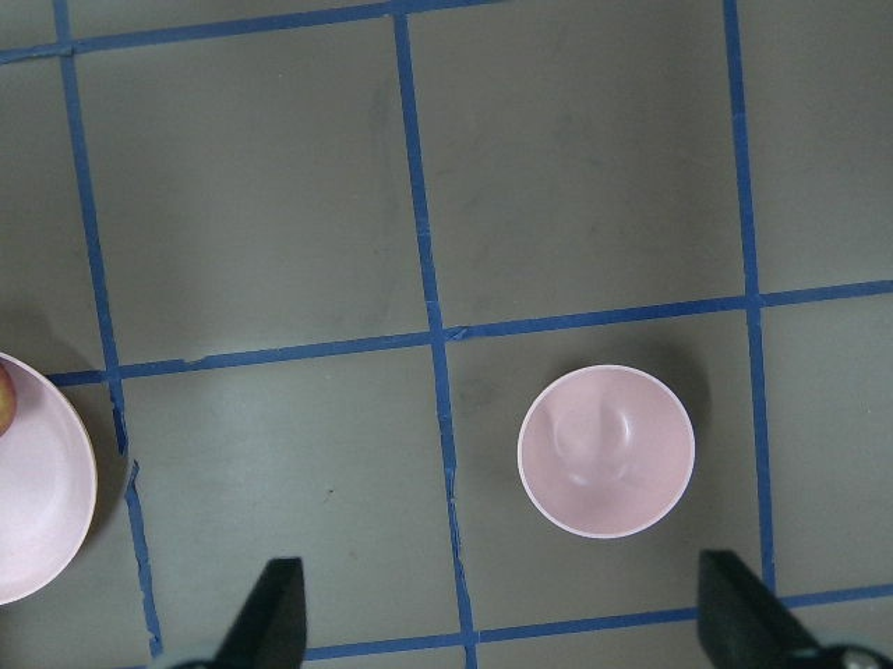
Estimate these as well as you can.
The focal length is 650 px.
Which way should the bowl seen at (606, 439) slide to get closer to the centre of the photo, right or left?
left
If the apple switched sides relative to the gripper, would it end up on the camera's right?
yes
A puck slides from the apple horizontally toward the right border of the image. Will it go over the image's central vertical line?
yes
